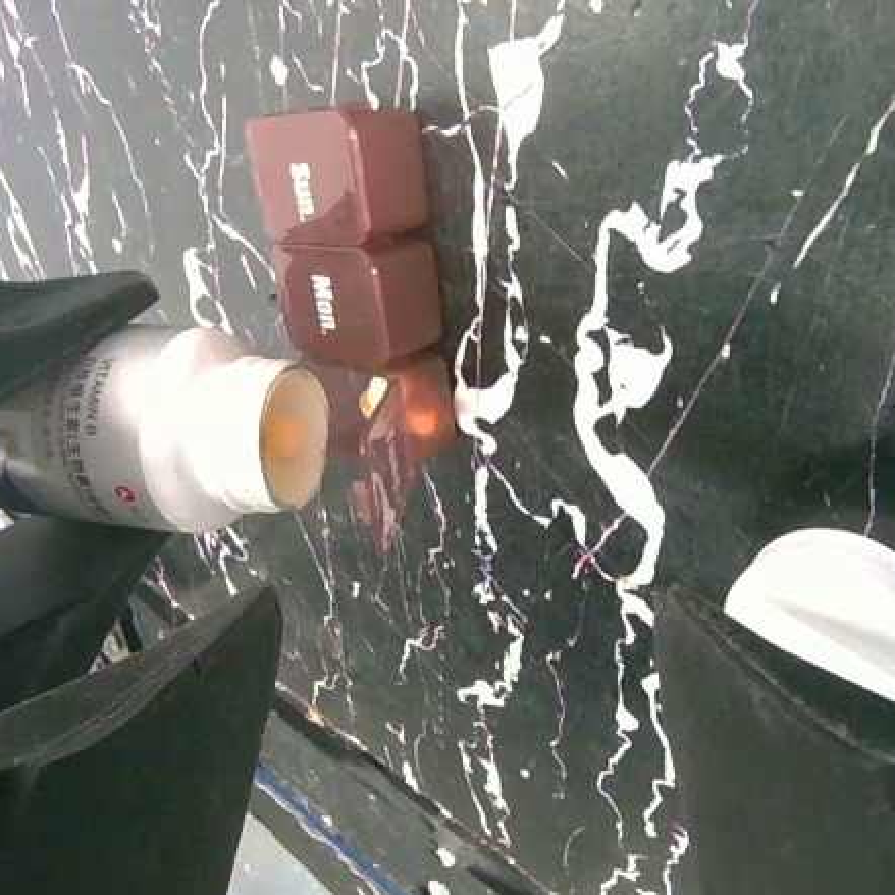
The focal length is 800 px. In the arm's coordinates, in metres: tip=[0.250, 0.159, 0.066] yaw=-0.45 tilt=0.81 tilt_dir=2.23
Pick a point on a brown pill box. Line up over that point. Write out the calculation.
Brown pill box: at (337, 172)
Spot straight below the gripper: (628, 497)
Offset right in the image ≈ -0.065 m
Offset up in the image ≈ 0.066 m
Image right, in the arm's axes = (cos(yaw), sin(yaw)) = (cos(-0.45), sin(-0.45)) = (0.900, -0.435)
Image up, in the arm's axes = (-sin(yaw), cos(yaw)) = (0.435, 0.900)
Move = offset right · image right + offset up · image up = -0.065 · (0.900, -0.435) + 0.066 · (0.435, 0.900) = (-0.030, 0.088) m
New position = tip + move = (0.250, 0.159) + (-0.030, 0.088) = (0.220, 0.247) m
Length of the move = √((-0.030)² + 0.088²) = 0.093 m
Lined up already (within 0.02 m)? 0.093 ≥ 0.02, so no
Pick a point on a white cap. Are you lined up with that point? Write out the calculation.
White cap: at (826, 596)
Spot straight below the gripper: (628, 497)
Offset right in the image ≈ 0.049 m
Offset up in the image ≈ 0.004 m
Image right, in the arm's axes = (cos(yaw), sin(yaw)) = (cos(-0.45), sin(-0.45)) = (0.900, -0.435)
Image up, in the arm's axes = (-sin(yaw), cos(yaw)) = (0.435, 0.900)
Move = offset right · image right + offset up · image up = 0.049 · (0.900, -0.435) + 0.004 · (0.435, 0.900) = (0.046, -0.018) m
New position = tip + move = (0.250, 0.159) + (0.046, -0.018) = (0.296, 0.141) m
Length of the move = √(0.046² + (-0.018)²) = 0.049 m
Lined up (within 0.02 m)? 0.049 ≥ 0.02, so no
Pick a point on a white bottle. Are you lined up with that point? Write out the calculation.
White bottle: at (174, 429)
Spot straight below the gripper: (628, 497)
Offset right in the image ≈ -0.074 m
Offset up in the image ≈ 0.017 m
Image right, in the arm's axes = (cos(yaw), sin(yaw)) = (cos(-0.45), sin(-0.45)) = (0.900, -0.435)
Image up, in the arm's axes = (-sin(yaw), cos(yaw)) = (0.435, 0.900)
Move = offset right · image right + offset up · image up = -0.074 · (0.900, -0.435) + 0.017 · (0.435, 0.900) = (-0.059, 0.047) m
New position = tip + move = (0.250, 0.159) + (-0.059, 0.047) = (0.191, 0.206) m
Length of the move = √((-0.059)² + 0.047²) = 0.075 m
Lined up (within 0.02 m)? 0.075 ≥ 0.02, so no
